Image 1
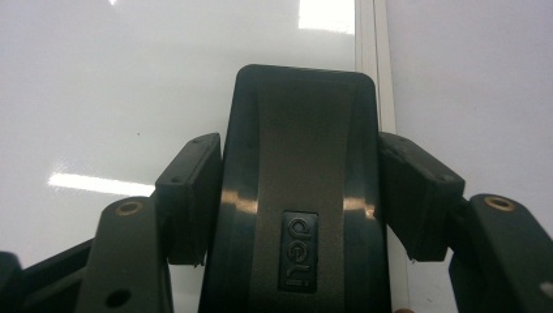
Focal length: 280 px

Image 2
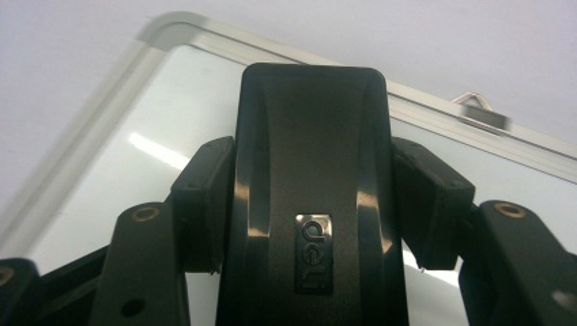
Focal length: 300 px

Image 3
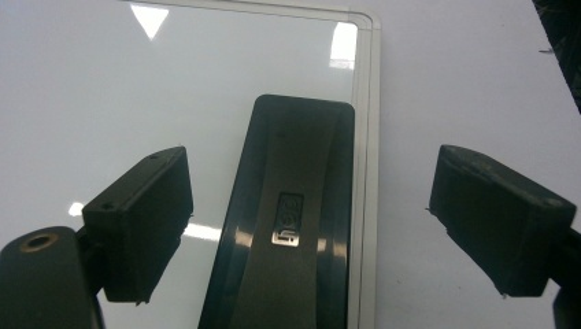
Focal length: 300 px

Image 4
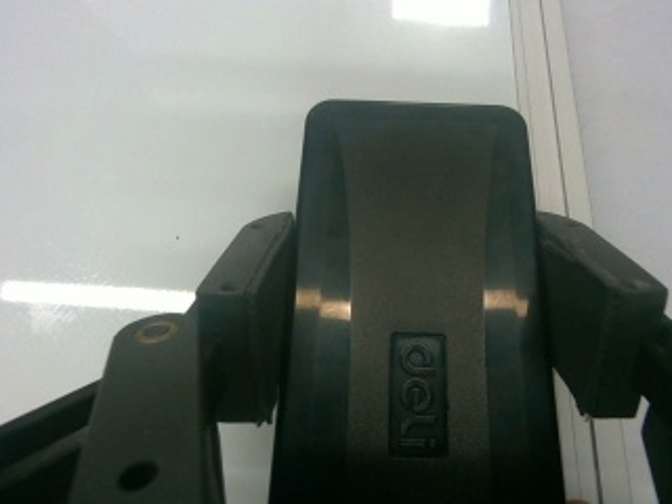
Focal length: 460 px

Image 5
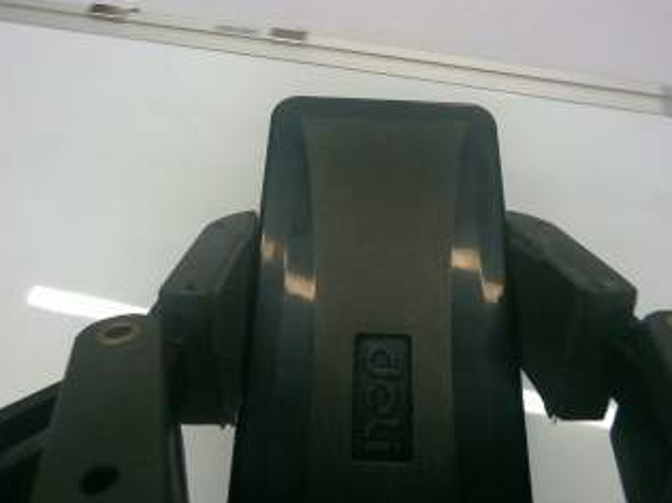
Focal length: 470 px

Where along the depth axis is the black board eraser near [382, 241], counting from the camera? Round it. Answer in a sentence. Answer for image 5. The black board eraser near [382, 241] sits 3 inches from the camera.
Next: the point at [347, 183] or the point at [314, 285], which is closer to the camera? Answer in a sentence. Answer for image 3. The point at [347, 183] and the point at [314, 285] differ in depth, and the closer of them is the point at [314, 285].
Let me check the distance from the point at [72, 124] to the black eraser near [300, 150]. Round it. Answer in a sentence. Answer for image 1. The Euclidean distance from the point at [72, 124] to the black eraser near [300, 150] measures 5 inches.
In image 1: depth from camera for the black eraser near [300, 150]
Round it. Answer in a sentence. Looking through the camera, the black eraser near [300, 150] is about 3 inches away.
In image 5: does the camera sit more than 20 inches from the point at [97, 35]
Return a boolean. False
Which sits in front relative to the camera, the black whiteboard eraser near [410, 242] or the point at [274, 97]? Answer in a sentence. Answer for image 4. Comparing how far the black whiteboard eraser near [410, 242] and the point at [274, 97] are from the camera, the nearer is the black whiteboard eraser near [410, 242].
